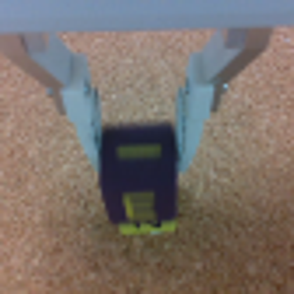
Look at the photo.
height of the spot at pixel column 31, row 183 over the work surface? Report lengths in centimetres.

0.0 cm

